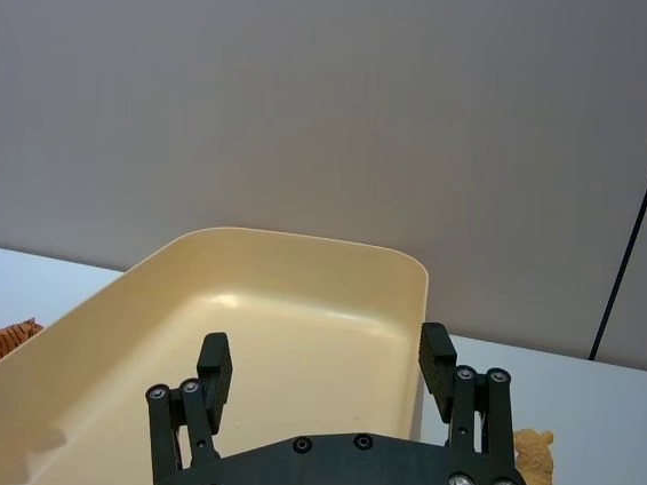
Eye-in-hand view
<question>I need to know: is point (348, 466) nearer the camera than point (529, 175) is? Answer yes or no.</question>
<answer>yes</answer>
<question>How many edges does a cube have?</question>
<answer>12 edges</answer>
<question>Please tell me the depth of point (237, 187) as seen from the camera.</question>
<answer>452 mm</answer>
<question>If you measured from the camera, how much farther would point (433, 432) be than the spot at pixel (535, 458)?</question>
<answer>92 mm</answer>
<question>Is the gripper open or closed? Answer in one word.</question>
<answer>Open</answer>
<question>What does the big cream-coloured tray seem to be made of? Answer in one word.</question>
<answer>Plastic</answer>
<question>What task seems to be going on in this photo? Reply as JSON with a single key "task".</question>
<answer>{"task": "unclear, possibly moving small objects into or out of a container"}</answer>
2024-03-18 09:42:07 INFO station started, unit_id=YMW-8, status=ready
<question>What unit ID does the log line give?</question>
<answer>YMW-8</answer>
